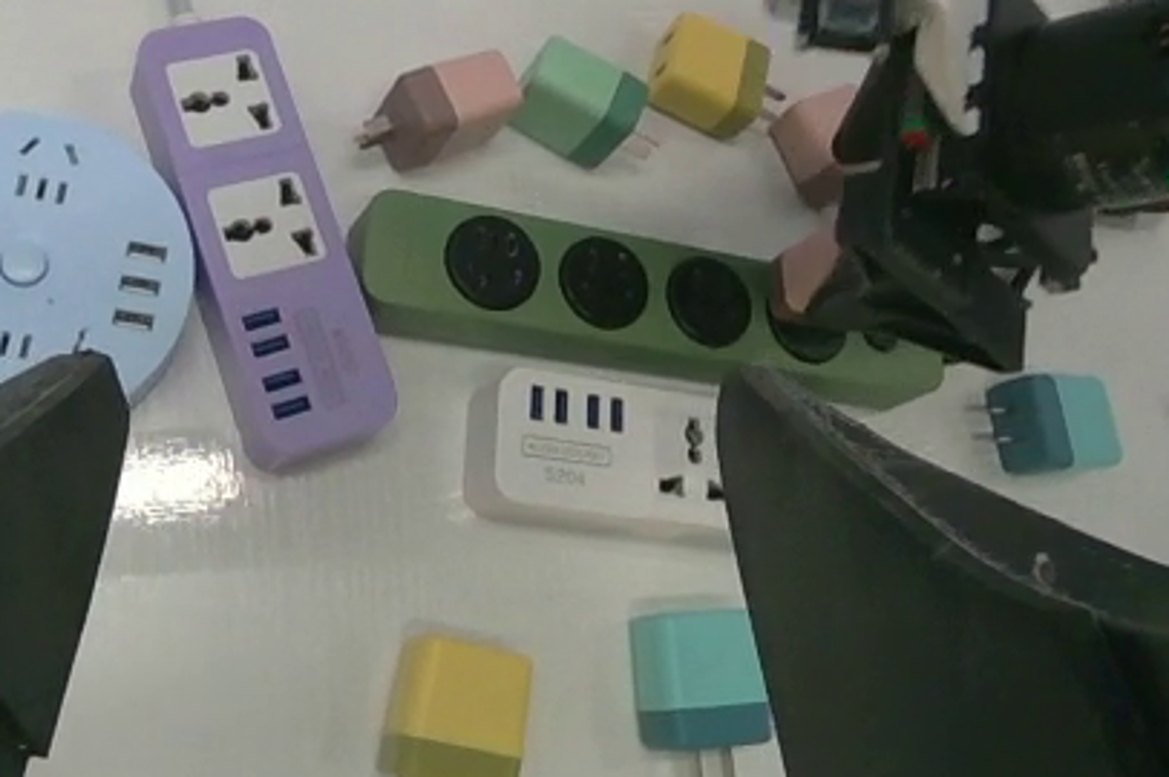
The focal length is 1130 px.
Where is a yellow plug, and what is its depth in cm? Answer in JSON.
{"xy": [456, 723], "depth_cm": 35.5}
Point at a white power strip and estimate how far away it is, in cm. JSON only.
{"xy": [603, 456], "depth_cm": 39.9}
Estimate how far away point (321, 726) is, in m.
0.37
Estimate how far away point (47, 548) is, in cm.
12.3
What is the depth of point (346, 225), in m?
0.43
